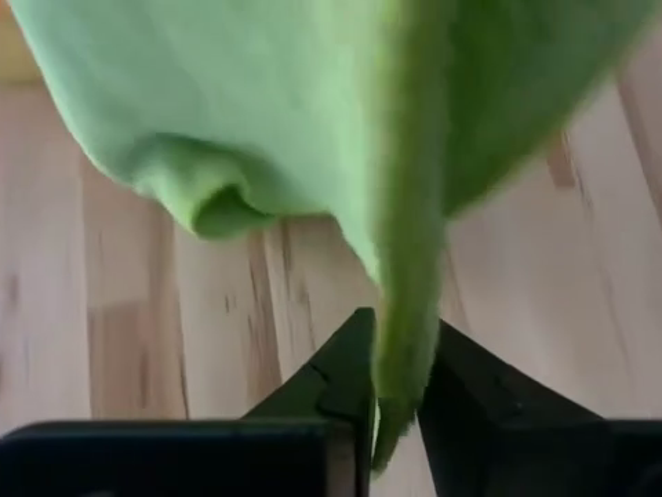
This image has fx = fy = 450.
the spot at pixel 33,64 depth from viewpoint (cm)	23.5
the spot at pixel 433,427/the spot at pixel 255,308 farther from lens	spot at pixel 255,308
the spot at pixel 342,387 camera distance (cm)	6.6
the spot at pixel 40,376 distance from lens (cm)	21.4
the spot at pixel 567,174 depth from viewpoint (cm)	24.8
